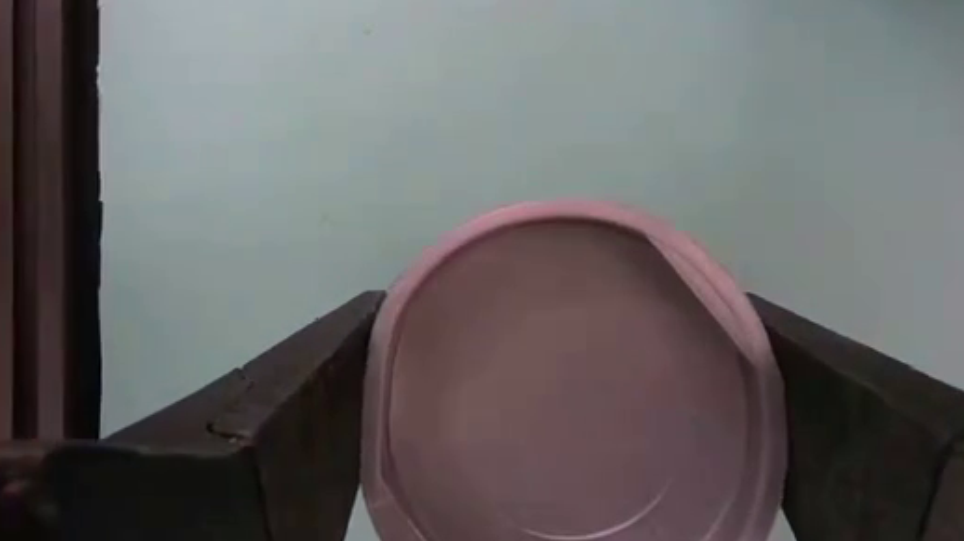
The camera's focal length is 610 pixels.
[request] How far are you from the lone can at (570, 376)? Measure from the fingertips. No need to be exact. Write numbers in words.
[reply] Twenty-one millimetres
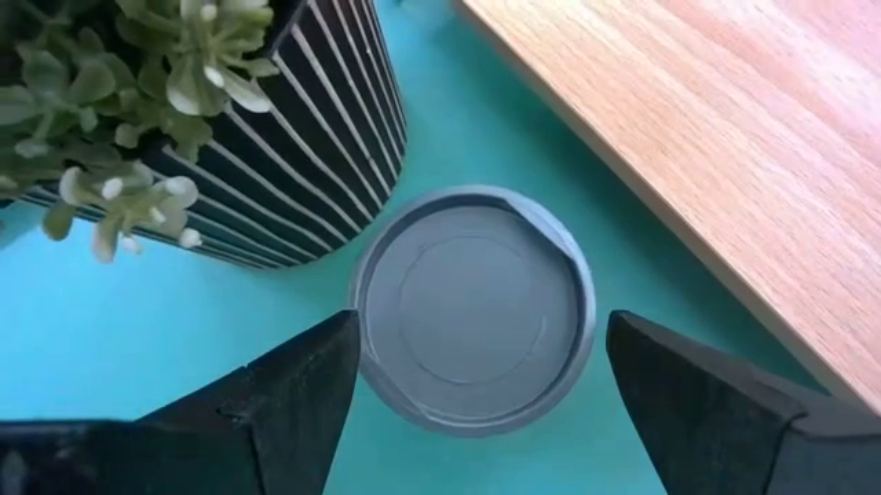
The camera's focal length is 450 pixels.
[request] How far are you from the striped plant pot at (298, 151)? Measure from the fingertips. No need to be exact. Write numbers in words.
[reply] Seventy-three millimetres
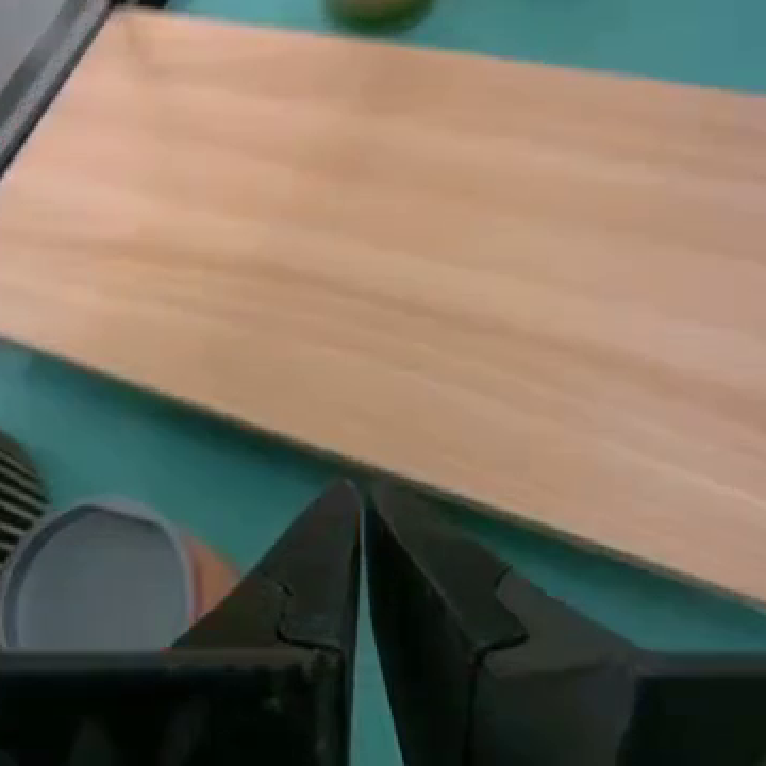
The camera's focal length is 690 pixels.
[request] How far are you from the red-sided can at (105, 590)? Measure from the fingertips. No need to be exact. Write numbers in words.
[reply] One hundred thirty-eight millimetres
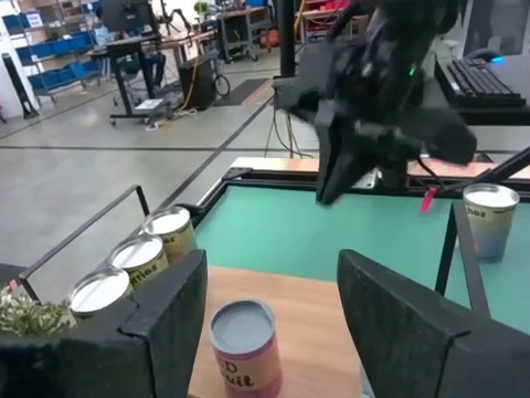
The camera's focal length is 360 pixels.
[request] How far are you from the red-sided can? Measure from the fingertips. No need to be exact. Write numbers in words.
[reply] Two hundred forty millimetres
